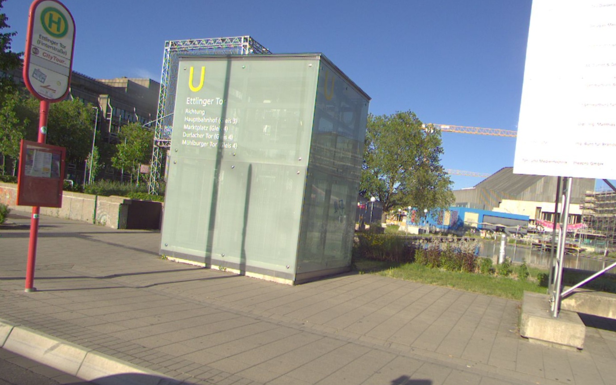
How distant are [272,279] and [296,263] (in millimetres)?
623

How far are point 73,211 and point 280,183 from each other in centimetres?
1048

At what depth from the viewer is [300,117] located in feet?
27.6

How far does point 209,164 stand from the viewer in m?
9.35

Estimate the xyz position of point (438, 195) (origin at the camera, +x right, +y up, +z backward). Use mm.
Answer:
(23552, -478, -78244)

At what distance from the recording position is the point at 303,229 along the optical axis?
8306mm

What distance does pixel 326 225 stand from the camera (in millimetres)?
9162

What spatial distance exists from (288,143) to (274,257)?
210 cm

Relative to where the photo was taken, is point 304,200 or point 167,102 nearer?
point 304,200

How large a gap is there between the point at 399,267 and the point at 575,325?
6891mm

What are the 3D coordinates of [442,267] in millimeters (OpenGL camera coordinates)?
(4070, -2179, -13040)

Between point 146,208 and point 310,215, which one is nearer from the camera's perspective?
point 310,215

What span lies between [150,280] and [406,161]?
72.0 meters

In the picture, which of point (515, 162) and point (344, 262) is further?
point (344, 262)

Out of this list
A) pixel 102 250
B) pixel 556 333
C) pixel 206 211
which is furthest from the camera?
pixel 102 250

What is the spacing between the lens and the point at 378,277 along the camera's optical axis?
33.8ft

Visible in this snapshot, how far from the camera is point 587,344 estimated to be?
5976 millimetres

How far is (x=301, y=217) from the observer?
817cm

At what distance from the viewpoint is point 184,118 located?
381 inches

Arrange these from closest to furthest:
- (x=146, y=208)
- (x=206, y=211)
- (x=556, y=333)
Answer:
(x=556, y=333) < (x=206, y=211) < (x=146, y=208)

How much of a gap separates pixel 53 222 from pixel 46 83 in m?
10.3

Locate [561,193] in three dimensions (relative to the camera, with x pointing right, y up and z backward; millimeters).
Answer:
(4307, -11, -7260)

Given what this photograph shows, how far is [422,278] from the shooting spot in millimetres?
10650
